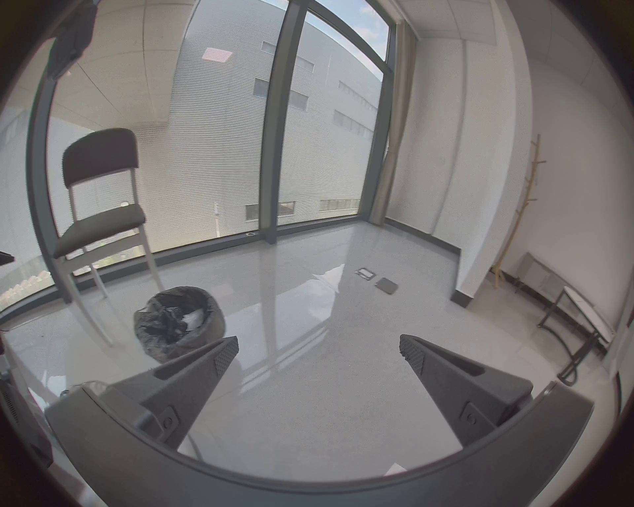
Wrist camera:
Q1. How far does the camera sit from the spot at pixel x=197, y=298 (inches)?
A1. Maybe 18.6 inches.

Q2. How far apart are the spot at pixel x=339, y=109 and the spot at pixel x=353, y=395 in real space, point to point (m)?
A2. Close to 2.067 metres.

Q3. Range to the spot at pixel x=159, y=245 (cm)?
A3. 85.7 centimetres or so.

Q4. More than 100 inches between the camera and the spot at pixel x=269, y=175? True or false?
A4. false

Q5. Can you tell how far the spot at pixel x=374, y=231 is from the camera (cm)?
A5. The spot at pixel x=374, y=231 sits about 196.7 centimetres away.

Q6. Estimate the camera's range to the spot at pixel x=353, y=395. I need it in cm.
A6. Roughly 46.3 centimetres from the viewpoint.

